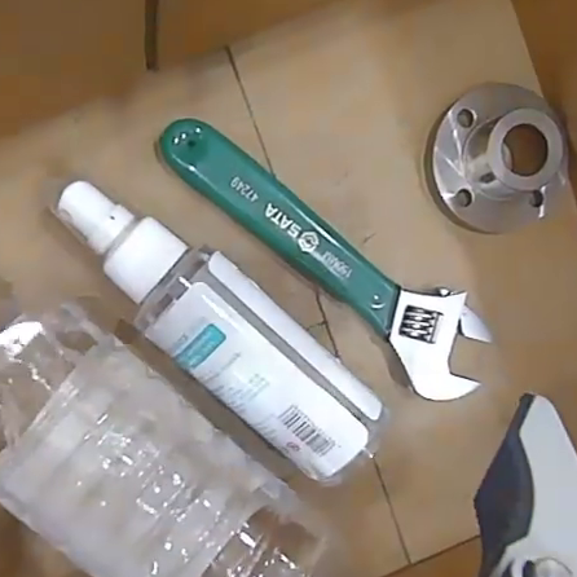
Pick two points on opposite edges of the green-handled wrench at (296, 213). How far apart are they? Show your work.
Physical size: about 13.8 cm
Edge pixels: (193, 119), (451, 353)
Size in pixels = sqrt((451 - 193)^2 + (353 - 119)^2) = 348 px
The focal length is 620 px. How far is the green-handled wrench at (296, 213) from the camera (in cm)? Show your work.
Distance = focal length * physical size / size in pixels = 620 * 13.8 / 348 = 24.6 cm
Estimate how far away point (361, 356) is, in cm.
25.7
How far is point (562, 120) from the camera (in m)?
0.253
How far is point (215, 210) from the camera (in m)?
0.245
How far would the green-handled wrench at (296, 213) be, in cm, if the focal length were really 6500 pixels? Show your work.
Distance = focal length * physical size / size in pixels = 6500 * 13.8 / 348 = 257.8 cm
